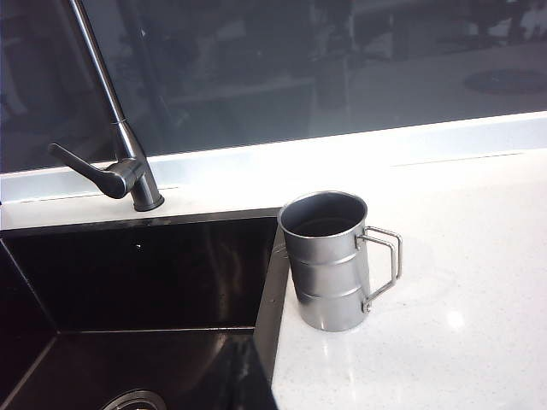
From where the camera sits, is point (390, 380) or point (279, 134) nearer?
point (390, 380)

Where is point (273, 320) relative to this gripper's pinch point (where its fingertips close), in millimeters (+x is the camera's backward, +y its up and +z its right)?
(-274, -74, 4)

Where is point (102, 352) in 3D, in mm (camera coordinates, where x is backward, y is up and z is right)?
(-628, -239, -282)

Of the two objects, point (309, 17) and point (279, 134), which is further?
point (279, 134)

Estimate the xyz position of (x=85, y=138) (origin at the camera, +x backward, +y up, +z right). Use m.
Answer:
(-0.671, 0.112, -0.331)

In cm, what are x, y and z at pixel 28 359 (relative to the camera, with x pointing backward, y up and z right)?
(-61.8, -24.7, -39.7)

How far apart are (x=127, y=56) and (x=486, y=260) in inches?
21.89

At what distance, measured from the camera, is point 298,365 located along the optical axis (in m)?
0.325

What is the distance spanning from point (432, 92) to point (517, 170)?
0.159 meters

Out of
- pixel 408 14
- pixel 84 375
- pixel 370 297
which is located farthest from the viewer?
pixel 84 375

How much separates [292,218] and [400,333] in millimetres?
135

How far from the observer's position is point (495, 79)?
0.552 meters

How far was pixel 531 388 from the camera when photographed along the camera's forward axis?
27.4 cm

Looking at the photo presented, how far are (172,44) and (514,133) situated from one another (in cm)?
51.3

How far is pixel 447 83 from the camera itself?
1.845ft

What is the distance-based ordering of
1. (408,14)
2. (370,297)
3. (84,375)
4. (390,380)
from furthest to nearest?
(84,375), (408,14), (370,297), (390,380)

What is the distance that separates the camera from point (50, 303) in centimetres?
65.2

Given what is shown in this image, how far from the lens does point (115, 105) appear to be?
55.7 centimetres

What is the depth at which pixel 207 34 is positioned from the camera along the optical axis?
22.18 inches

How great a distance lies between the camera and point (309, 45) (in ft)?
1.828

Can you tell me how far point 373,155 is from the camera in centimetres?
60.4

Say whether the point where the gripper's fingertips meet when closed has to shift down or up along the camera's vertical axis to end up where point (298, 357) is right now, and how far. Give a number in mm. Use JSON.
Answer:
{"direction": "down", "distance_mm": 94}

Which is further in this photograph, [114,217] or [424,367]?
[114,217]

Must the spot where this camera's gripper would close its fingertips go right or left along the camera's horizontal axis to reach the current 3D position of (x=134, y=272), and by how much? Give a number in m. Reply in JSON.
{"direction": "left", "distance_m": 0.211}

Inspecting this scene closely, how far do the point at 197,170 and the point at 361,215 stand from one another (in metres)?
0.397

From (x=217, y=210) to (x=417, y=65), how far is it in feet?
1.167

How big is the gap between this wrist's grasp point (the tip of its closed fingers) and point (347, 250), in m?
0.218
